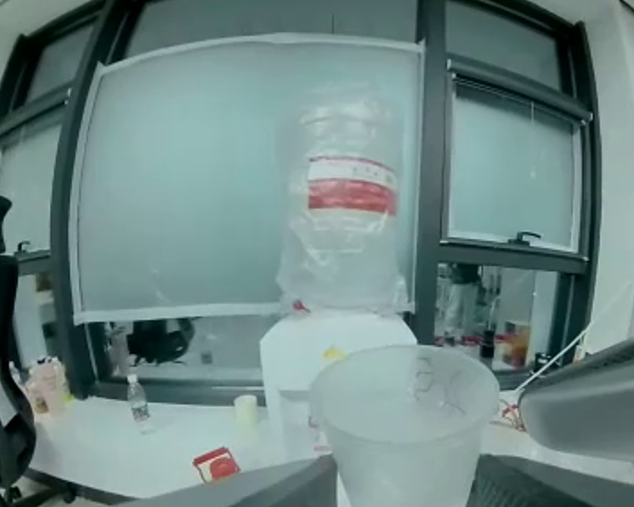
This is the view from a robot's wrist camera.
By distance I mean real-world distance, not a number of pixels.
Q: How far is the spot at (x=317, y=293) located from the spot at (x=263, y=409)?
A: ~76.1 centimeters
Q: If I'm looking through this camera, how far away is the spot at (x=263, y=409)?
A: ~101.8 centimeters
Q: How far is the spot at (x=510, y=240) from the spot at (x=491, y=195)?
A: ~22.3 centimeters
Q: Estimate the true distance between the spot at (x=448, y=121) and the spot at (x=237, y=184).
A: ~88.4 centimeters
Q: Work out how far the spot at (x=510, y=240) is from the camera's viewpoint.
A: ~101.9 centimeters
